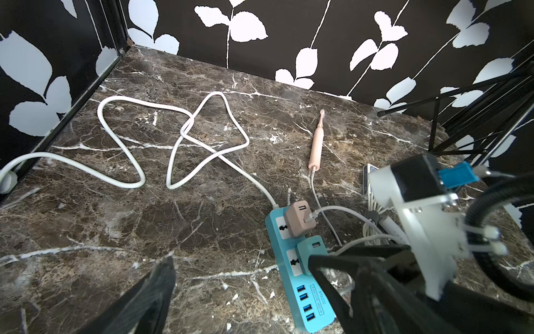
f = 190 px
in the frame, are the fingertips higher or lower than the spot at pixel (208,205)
Lower.

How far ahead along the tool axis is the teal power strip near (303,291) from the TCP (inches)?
3.7 inches.

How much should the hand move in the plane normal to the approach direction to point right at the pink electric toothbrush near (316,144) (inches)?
Right 5.2 inches, down 3.3 inches.

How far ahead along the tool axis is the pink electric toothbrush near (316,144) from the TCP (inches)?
14.4 inches.

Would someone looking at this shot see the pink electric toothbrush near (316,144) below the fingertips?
No.

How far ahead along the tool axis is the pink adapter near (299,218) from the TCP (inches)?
5.7 inches.

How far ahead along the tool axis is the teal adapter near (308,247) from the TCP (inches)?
4.5 inches.

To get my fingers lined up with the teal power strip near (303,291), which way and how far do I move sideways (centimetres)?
Right 5.7 centimetres.

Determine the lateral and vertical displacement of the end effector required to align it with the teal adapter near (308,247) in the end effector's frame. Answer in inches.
Right 2.4 inches, down 4.8 inches.

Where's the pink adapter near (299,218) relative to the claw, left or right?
Right.

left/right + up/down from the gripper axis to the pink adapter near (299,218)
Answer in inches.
Right 2.1 inches, down 4.0 inches.

